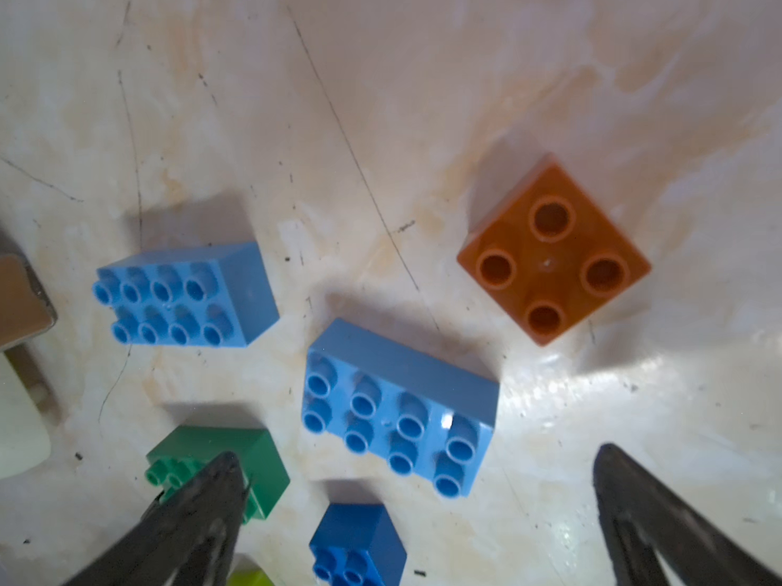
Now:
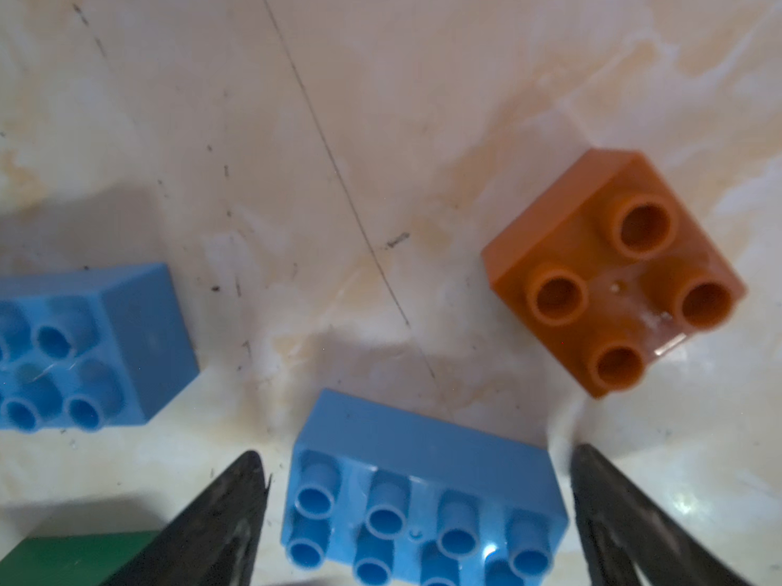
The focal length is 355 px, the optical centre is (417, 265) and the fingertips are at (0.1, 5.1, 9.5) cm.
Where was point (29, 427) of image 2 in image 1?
[183, 343]
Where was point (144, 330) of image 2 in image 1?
[244, 286]
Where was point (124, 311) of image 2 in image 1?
[232, 272]
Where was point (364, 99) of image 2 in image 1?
[379, 124]
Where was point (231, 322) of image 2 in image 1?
[298, 283]
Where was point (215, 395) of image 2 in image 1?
[290, 335]
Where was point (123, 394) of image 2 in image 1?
[233, 325]
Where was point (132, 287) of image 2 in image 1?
[237, 257]
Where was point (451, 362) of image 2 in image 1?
[451, 318]
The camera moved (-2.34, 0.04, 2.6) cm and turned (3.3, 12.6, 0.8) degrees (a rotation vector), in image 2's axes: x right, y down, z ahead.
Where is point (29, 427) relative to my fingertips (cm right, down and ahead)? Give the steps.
Same point in image 1: (183, 343)
Lens distortion: small
With the camera's turn undone = (183, 343) rotated by (-3.3, -12.6, -0.8) degrees = (45, 388)
Parallax in y = 388 − 427 = -39 px
Pixels from centre = 388 − 265 = 123 px
Depth = (focal length × move down − pixels from centre × move ahead) ÷ parallax = (355 × 0.04 − 123 × 2.6) ÷ (-39) = (14.2 − 319.8) ÷ (-39) = -305.6 ÷ (-39) = 7.8 cm
Right of the camera ≈ -8.5 cm
Down from the camera ≈ 3.4 cm
From the fingertips = (right, down, depth) − fingertips = (-8.5, 3.4, 7.8) − (0.1, 5.1, 9.5) = (-8.6, -1.7, -1.7) cm
Between the fingers? no
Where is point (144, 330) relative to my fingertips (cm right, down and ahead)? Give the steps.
Same point in image 1: (244, 286)
Lens distortion: small, but non-square pixels can throw off triangulation
Depth by eye ≈ 8.5 cm
Right of the camera = (x − centre x) × depth ÷ focal length = (144 − 417) × 8.5 ÷ 355 = -6.5 cm
Down from the camera = (y − centre y) × depth ÷ focal length = (330 − 265) × 8.5 ÷ 355 = 1.6 cm
From the fingertips = (right, down, depth) − fingertips = (-6.5, 1.6, 8.5) − (0.1, 5.1, 9.5) = (-6.6, -3.5, -1.0) cm
Between the fingers? no
